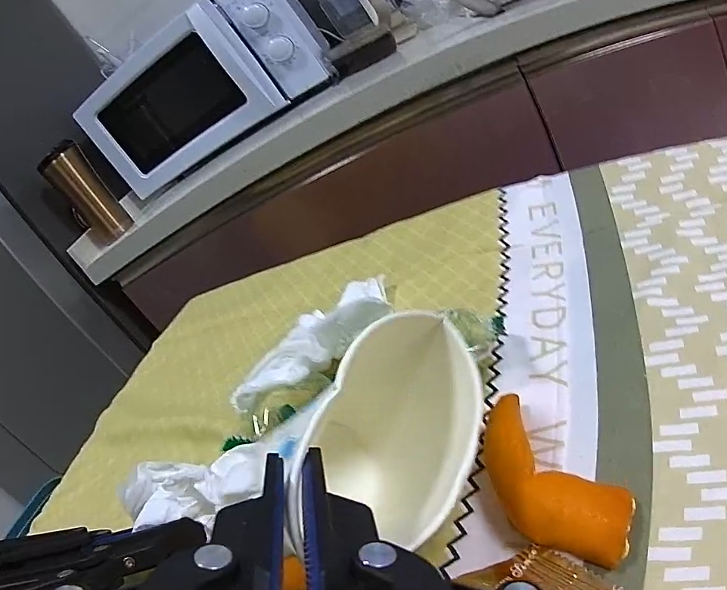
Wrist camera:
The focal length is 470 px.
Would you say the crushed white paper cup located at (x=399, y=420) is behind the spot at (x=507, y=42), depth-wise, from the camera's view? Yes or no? no
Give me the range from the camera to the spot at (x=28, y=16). 77.3 centimetres
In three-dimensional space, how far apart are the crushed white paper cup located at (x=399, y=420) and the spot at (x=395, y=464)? 1.5 centimetres
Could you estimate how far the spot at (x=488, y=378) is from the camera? 20.8 centimetres
